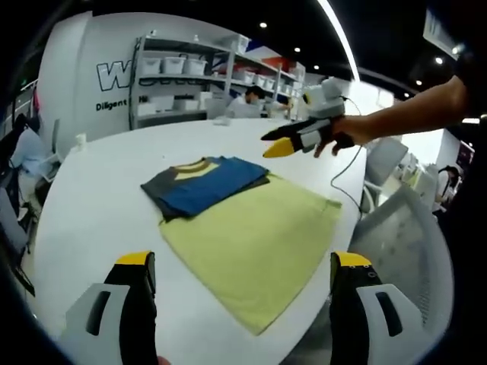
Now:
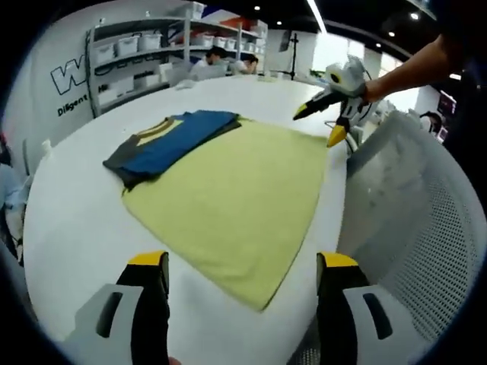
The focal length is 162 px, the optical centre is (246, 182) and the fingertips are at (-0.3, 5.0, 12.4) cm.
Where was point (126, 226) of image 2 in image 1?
[161, 252]
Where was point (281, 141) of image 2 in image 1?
[303, 202]
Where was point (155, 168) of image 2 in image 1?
[191, 209]
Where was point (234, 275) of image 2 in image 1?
[243, 306]
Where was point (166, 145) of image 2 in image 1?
[202, 187]
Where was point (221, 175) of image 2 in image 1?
[247, 228]
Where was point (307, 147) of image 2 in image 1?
[323, 211]
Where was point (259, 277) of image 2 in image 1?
[261, 311]
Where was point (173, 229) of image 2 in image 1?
[202, 264]
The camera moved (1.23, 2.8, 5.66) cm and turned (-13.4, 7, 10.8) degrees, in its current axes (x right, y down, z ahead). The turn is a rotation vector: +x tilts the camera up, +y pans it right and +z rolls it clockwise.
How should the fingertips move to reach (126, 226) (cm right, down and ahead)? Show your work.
Same point in image 1: (161, 252)
Lens distortion: too large to triangulate
Depth by eye ≈ 16.0 cm
Right of the camera ≈ -15.4 cm
Down from the camera ≈ 5.7 cm
From the fingertips = (right, down, depth) − fingertips = (-15.4, 5.7, 16.0) − (-0.3, 5.0, 12.4) = (-15.1, 0.7, 3.6) cm
Between the fingers? no
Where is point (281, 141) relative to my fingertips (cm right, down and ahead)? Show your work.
Same point in image 1: (303, 202)
Lens distortion: too large to triangulate
Depth by eye ≈ 33.6 cm
Right of the camera ≈ 7.6 cm
Down from the camera ≈ -8.8 cm
From the fingertips = (right, down, depth) − fingertips = (7.6, -8.8, 33.6) − (-0.3, 5.0, 12.4) = (7.9, -13.8, 21.2) cm
Between the fingers? no
